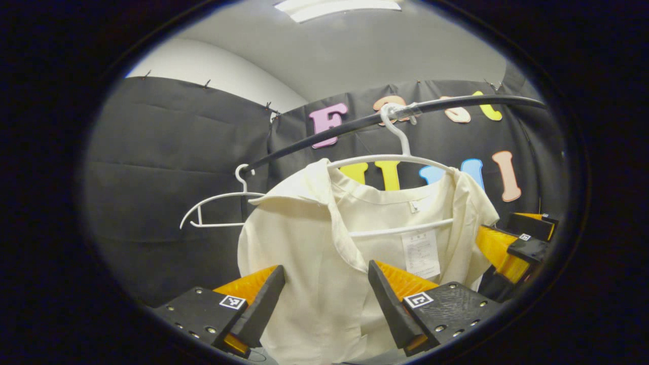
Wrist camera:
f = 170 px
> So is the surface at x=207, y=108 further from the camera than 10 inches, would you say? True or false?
true
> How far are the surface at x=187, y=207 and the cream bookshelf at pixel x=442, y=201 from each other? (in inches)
I can't find the cream bookshelf in this picture.
